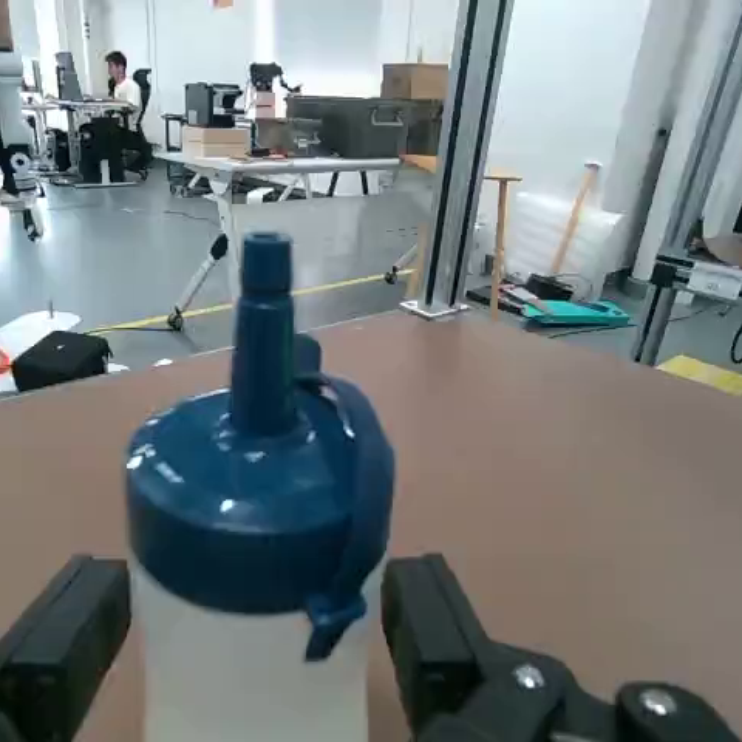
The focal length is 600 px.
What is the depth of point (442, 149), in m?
0.623
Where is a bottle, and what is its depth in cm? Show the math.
Pixel: (260, 483)
Endpoints: (127, 487), (391, 487)
Apparent size = 391 - 127 = 264 px
Actual size ~ 4.7 cm
Depth = focal length * actual size / apparent size = 600 * 4.7 / 264 = 10.7 cm
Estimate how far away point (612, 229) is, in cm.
311.2
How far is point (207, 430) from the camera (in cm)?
11.4
